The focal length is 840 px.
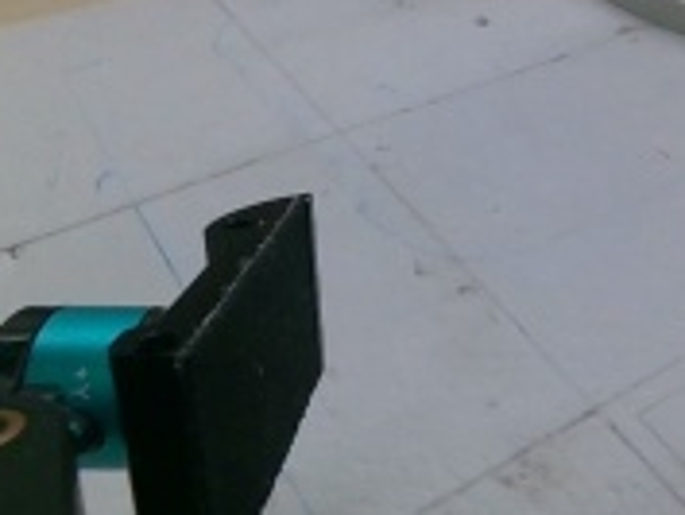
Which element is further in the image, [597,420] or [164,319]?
[597,420]

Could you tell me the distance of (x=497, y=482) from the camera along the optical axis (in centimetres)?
17.6

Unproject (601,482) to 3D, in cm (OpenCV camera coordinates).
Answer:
(5.5, 4.7, 17.2)

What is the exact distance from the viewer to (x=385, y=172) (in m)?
0.256

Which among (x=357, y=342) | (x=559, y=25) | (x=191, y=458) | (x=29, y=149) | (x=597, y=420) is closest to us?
(x=191, y=458)

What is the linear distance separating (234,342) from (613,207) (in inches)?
7.00

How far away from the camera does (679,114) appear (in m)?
0.265

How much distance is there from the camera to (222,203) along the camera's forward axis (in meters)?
0.253

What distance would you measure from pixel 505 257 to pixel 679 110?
0.309 feet

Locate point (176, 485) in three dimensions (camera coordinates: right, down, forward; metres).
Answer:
(-0.014, 0.019, 0.077)

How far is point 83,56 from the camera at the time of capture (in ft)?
1.061

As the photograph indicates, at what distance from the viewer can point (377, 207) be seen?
0.246m

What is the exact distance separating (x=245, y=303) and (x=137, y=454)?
1.7 cm

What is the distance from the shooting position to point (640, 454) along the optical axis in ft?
0.575

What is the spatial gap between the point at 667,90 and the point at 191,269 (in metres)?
0.168

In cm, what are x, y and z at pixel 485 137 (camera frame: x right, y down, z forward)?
(4.6, -3.9, 26.5)

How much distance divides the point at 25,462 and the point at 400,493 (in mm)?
121

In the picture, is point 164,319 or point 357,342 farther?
point 357,342

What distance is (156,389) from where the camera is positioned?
0.244 feet

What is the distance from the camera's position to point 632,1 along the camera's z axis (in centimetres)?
31.5

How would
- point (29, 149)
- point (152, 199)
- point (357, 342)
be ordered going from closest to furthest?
point (357, 342) < point (152, 199) < point (29, 149)

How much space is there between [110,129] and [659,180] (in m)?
0.175
